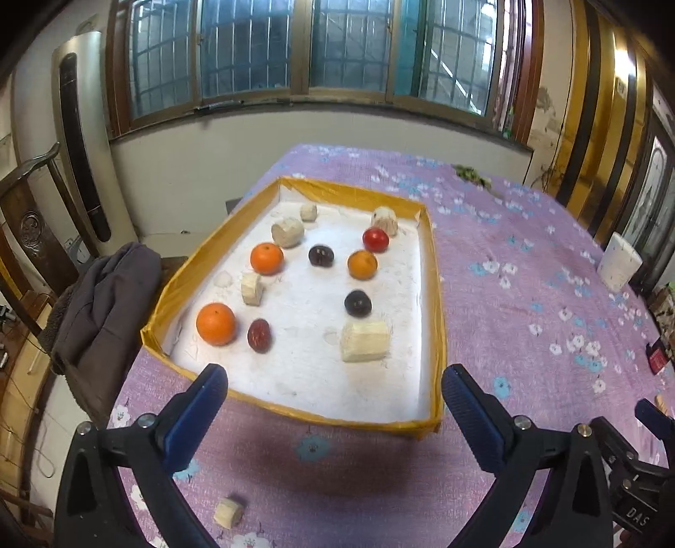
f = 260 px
[request] ok so the pale cut block seen at (x=364, y=340) and pixel (x=520, y=319), which one is further away from the camera in this shot
Answer in a sentence.
[reply] Between the pale cut block seen at (x=364, y=340) and pixel (x=520, y=319), the more distant from the lens is pixel (x=520, y=319).
[request] Give the pixel coordinates of a small pale chunk.
[reply] (x=251, y=289)
[request] Find a dried red date and give the pixel.
[reply] (x=258, y=334)
[request] Find the yellow-walled tray and give the pixel.
[reply] (x=430, y=269)
